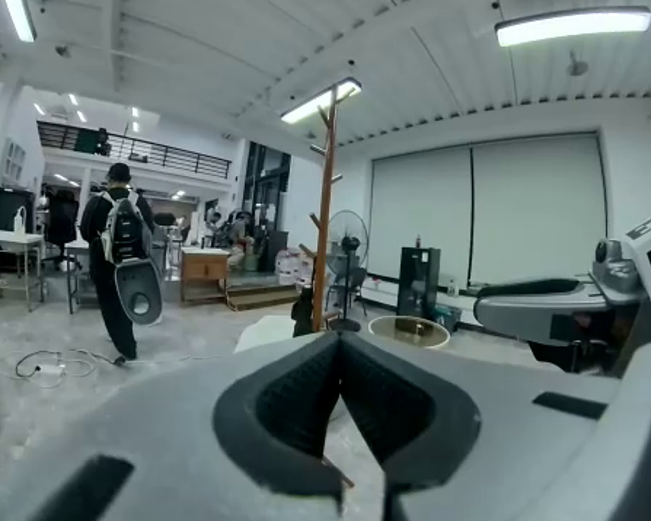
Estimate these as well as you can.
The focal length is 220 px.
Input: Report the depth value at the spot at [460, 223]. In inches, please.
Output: That's 108.3 in.
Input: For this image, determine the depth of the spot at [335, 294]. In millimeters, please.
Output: 3525 mm or so.
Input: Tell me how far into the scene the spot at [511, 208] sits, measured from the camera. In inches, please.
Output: 87.9 in or so.
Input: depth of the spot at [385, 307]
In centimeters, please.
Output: Estimated at 348.3 cm.
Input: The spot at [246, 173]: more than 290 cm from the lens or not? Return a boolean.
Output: True
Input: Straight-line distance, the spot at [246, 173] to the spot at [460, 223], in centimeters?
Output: About 605.1 cm.
